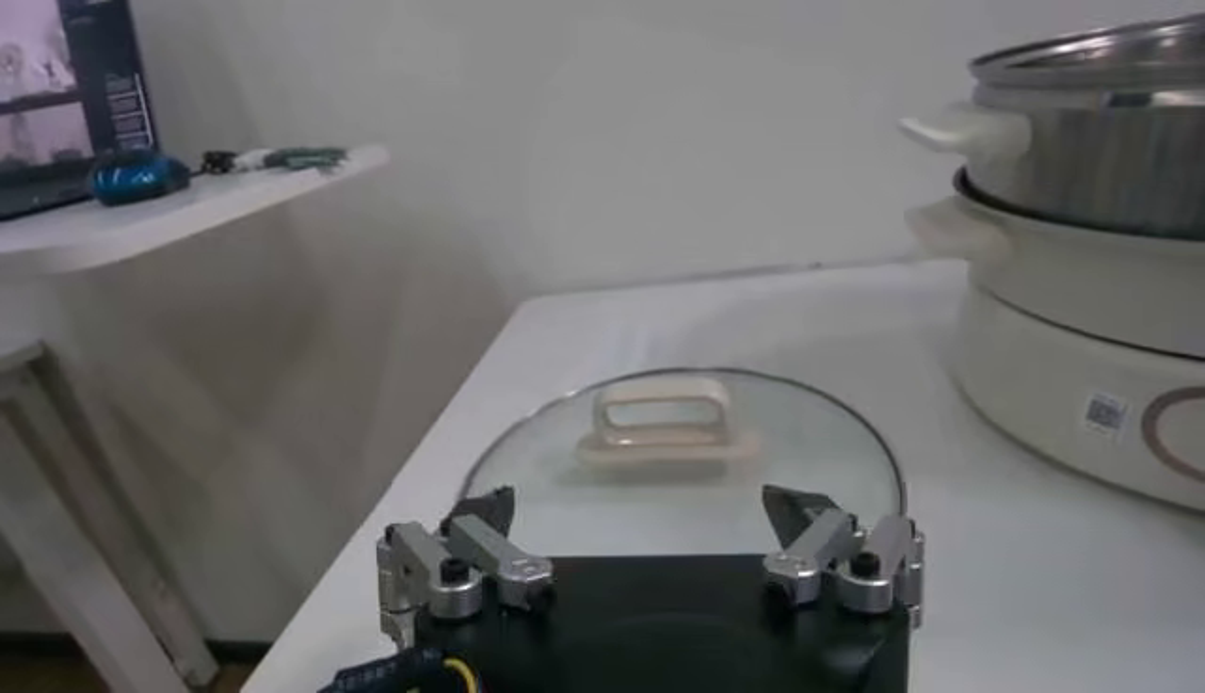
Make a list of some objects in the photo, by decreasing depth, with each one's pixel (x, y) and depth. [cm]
- blue computer mouse: [125, 177]; 47.7 cm
- glass pot lid: [667, 460]; 43.1 cm
- glass pot lid: [1155, 55]; 42.2 cm
- white side table: [89, 234]; 36.0 cm
- white electric cooker: [1085, 347]; 31.8 cm
- stainless steel steamer pot: [1104, 130]; 27.9 cm

